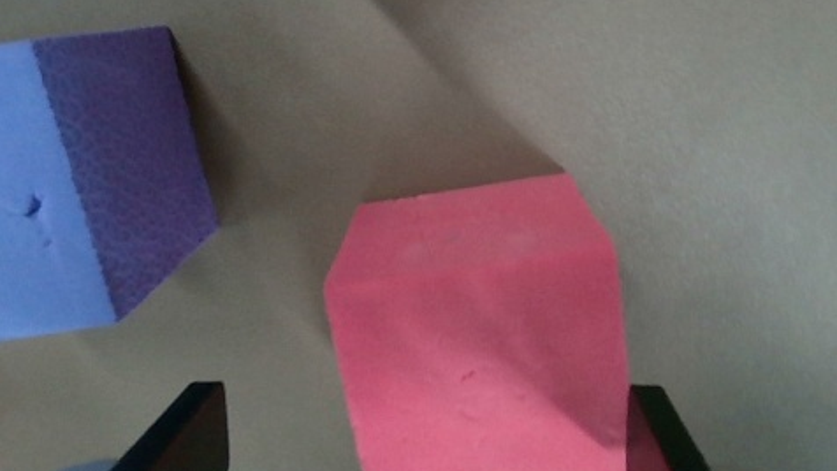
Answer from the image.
Query: Which side of the purple block seen at <55, 197>, right or left in the image, would need padding to protect it from a sideways knock against the pink block seen at <473, 299>?
(A) left
(B) right
Result: B
Query: To shove the purple block seen at <55, 197> toward the middle of the image, which side of it do you press on, right or left?
(A) left
(B) right
Result: A
